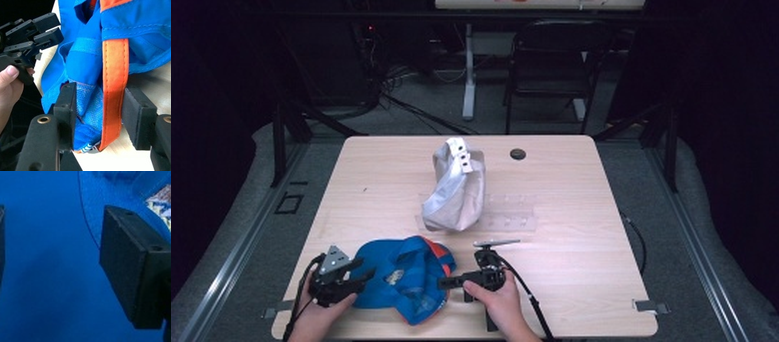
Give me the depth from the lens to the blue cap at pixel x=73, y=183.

5.1 inches

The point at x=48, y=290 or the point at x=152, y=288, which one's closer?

the point at x=152, y=288

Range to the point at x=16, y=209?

4.7 inches

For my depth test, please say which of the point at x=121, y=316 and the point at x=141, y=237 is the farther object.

the point at x=121, y=316

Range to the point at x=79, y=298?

4.9 inches

